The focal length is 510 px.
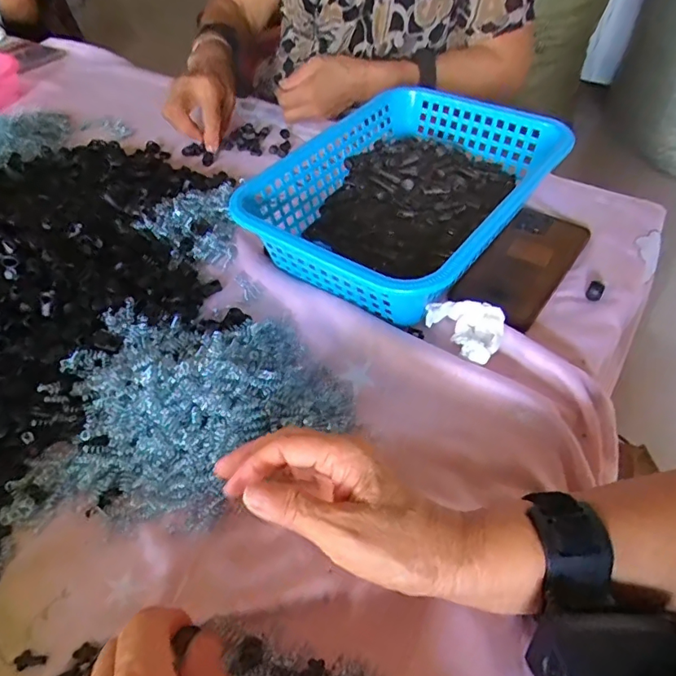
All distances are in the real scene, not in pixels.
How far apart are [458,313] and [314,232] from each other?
0.597ft

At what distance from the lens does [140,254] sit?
48.9cm

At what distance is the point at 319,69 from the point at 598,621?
621 mm

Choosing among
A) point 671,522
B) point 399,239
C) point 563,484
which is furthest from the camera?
point 399,239

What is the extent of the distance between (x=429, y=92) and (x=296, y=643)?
0.545 metres

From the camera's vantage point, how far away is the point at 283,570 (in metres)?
0.321

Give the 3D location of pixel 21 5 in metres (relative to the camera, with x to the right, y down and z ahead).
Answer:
(-0.709, -0.746, 1.138)

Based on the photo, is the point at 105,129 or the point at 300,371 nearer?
the point at 300,371

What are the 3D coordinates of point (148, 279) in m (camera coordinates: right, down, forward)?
(-0.176, -0.054, 0.470)

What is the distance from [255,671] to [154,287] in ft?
1.054

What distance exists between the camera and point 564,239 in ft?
1.652

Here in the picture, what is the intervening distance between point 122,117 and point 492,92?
0.588m

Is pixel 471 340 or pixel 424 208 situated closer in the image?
pixel 471 340

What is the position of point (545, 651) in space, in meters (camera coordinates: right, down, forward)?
(0.098, 0.148, 0.240)

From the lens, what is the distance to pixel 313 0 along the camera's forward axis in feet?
2.395

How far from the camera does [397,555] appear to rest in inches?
9.81

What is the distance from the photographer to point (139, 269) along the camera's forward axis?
0.474 meters

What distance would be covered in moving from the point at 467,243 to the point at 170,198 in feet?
1.073

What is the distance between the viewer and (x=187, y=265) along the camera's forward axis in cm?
50.2

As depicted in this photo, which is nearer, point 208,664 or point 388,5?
point 208,664

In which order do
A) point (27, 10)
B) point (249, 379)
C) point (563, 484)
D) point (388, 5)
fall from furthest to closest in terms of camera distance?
point (27, 10) → point (388, 5) → point (249, 379) → point (563, 484)

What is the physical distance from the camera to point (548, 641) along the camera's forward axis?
24.1 cm

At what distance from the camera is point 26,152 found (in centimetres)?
64.4
